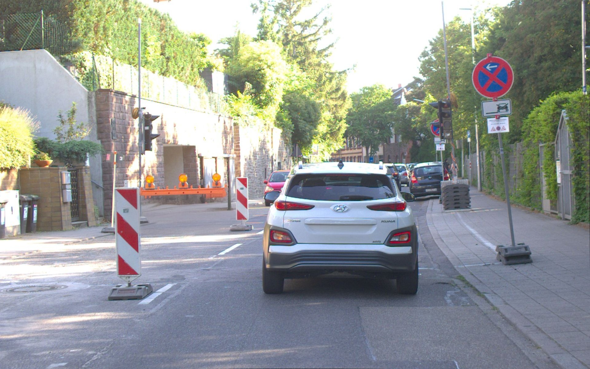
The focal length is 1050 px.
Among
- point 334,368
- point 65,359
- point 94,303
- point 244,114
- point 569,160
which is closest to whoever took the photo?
point 334,368

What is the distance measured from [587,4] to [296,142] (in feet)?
124

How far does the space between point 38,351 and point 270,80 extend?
47152 mm

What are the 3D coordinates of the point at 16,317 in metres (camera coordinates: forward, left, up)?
(10.93, 2.87, -1.41)

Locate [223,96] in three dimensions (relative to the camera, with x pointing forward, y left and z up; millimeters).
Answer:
(51432, 3403, 4113)

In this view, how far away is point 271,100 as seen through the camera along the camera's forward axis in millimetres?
55875

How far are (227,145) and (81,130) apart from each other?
16.2m

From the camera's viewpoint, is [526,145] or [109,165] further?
[526,145]

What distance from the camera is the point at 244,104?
52.0m

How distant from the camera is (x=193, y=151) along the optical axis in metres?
41.5

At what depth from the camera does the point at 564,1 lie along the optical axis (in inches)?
1183

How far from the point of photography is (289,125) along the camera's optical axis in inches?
2539

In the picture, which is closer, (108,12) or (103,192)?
(103,192)

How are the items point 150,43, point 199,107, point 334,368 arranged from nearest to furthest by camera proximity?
1. point 334,368
2. point 150,43
3. point 199,107

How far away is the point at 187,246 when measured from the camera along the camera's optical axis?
20.4 m

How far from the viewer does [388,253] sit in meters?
11.4

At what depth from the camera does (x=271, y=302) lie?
1169 cm

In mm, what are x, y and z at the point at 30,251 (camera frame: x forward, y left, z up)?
(19669, 4898, -1319)

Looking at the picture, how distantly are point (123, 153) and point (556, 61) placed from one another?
42.5 ft

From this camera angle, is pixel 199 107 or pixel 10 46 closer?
pixel 10 46

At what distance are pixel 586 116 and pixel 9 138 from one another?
12.7 meters

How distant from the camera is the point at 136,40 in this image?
36.3 m

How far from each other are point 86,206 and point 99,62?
5756 millimetres
